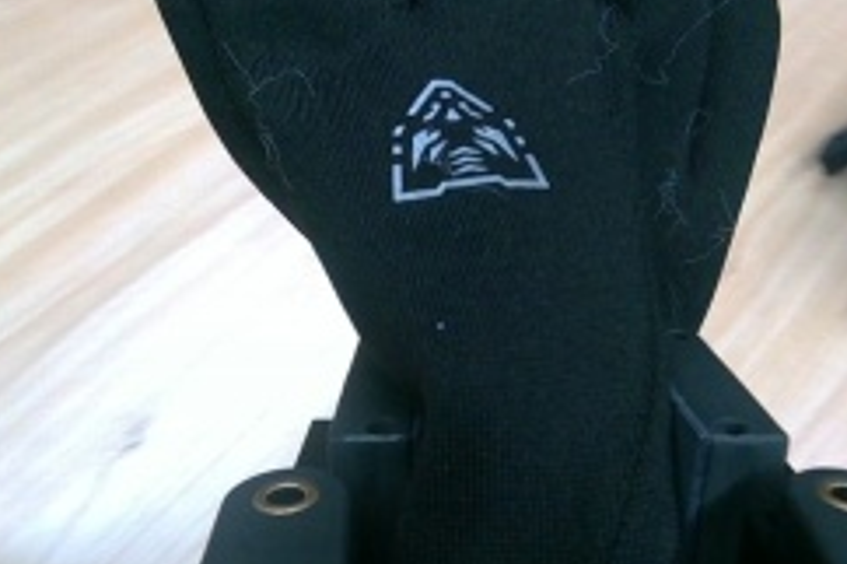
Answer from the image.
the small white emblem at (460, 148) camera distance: 91 mm
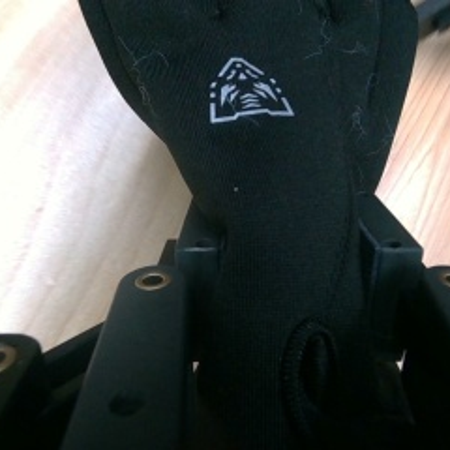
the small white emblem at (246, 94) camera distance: 90 mm
